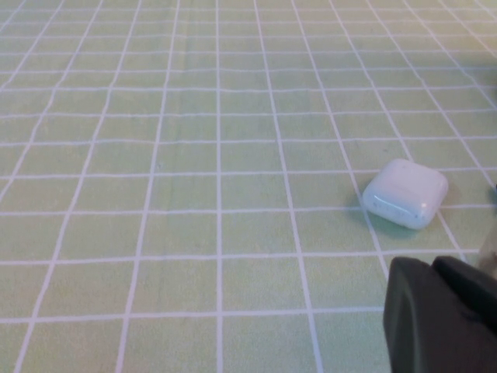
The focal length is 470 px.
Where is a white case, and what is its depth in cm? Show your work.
Position in the image: (404, 193)
Opposite edges: (374, 178), (439, 207)
Apparent span = √((439 − 374)² + (207 − 178)²) = 71 px
Real span ≈ 4.3 cm
Distance = focal length × real span / apparent span = 470 × 4.3 / 71 = 28.5 cm
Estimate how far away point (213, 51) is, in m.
0.482
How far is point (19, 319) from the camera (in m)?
0.246
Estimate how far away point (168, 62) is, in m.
0.463
